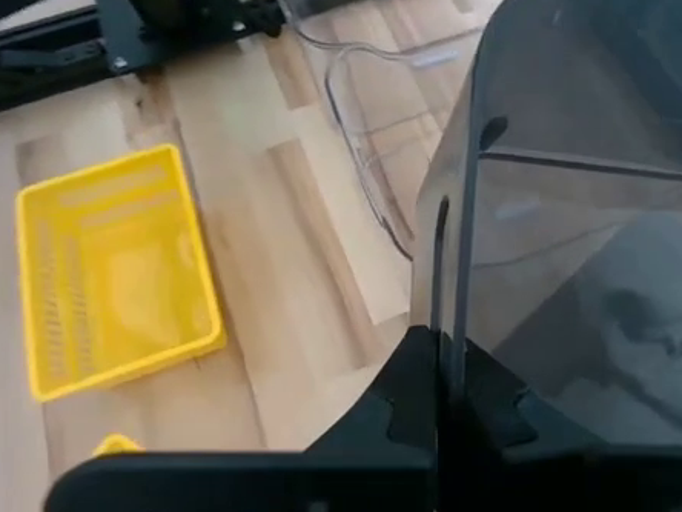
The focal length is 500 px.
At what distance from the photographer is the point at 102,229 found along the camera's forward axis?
0.402 metres

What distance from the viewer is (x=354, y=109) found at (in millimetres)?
432

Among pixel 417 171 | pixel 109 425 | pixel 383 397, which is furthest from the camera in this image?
pixel 417 171

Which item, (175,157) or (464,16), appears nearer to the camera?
(175,157)

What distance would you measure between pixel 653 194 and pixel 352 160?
0.256 m

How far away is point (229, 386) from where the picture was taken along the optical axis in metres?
0.348

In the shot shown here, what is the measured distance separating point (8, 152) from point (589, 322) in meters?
0.478

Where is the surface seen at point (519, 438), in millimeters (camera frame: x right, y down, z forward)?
(22, 22, 59)

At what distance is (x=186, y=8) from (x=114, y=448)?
14.29 inches

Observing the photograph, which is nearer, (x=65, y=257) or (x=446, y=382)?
(x=446, y=382)

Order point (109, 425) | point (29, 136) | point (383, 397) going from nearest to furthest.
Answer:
1. point (383, 397)
2. point (109, 425)
3. point (29, 136)

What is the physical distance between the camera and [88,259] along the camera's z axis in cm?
39.7

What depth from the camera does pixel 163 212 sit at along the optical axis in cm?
40.3

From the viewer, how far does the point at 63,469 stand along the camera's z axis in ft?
1.108

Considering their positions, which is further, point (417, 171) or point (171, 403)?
point (417, 171)

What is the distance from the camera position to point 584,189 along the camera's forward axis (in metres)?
0.188

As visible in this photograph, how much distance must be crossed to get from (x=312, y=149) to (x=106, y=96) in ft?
0.655

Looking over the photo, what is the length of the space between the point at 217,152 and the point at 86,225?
11.4 centimetres

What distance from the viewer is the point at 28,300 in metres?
0.327

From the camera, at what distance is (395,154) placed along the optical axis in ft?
1.340

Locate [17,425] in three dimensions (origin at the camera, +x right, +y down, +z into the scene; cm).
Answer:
(-21.6, 11.3, 35.3)

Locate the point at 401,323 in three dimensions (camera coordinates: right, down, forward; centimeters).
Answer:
(4.4, 4.8, 35.2)

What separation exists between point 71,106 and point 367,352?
0.348 meters
